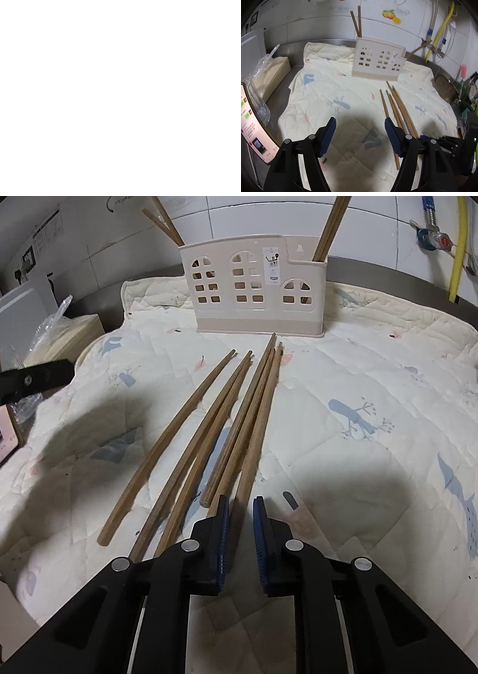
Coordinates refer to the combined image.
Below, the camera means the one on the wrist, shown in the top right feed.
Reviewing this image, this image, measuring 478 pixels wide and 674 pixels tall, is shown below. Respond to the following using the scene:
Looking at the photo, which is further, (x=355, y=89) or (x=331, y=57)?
(x=331, y=57)

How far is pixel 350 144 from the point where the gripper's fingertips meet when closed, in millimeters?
69

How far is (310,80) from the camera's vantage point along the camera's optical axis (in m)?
0.259

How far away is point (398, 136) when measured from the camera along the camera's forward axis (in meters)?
0.076

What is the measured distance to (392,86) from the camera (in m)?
0.319

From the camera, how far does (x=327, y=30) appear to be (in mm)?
293

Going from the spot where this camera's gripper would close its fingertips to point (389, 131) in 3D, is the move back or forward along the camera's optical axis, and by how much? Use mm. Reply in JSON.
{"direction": "back", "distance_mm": 34}

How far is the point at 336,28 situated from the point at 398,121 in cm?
40.6

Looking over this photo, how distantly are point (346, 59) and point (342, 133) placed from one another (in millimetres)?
294

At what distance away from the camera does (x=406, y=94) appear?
0.997 feet

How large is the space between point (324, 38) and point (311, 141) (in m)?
0.399

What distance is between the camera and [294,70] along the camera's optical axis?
1.036ft

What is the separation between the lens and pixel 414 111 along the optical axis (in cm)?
24.9

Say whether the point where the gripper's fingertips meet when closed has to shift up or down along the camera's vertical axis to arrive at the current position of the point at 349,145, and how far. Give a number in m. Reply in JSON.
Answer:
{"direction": "down", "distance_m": 0.062}

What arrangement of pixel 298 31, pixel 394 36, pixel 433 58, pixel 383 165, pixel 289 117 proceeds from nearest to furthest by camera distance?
1. pixel 383 165
2. pixel 289 117
3. pixel 298 31
4. pixel 394 36
5. pixel 433 58

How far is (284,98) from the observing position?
21.0 cm

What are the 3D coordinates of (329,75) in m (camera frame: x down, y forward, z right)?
(-0.070, 0.302, -0.107)

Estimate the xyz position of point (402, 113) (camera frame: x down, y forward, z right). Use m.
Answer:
(0.050, 0.234, 0.117)

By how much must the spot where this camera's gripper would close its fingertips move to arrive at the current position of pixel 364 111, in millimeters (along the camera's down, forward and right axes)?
(5, 93, 10)

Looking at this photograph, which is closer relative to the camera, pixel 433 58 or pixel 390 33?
pixel 390 33

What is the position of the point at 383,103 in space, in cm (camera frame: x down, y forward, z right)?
(2.2, 25.2, 6.6)

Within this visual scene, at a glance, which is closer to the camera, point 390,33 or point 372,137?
point 372,137

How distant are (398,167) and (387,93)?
0.218 m

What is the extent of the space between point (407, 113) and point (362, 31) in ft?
1.187

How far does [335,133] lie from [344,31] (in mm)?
374

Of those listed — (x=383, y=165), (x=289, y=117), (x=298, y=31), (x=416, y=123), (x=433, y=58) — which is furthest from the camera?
(x=433, y=58)

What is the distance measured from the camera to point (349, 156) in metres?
0.138
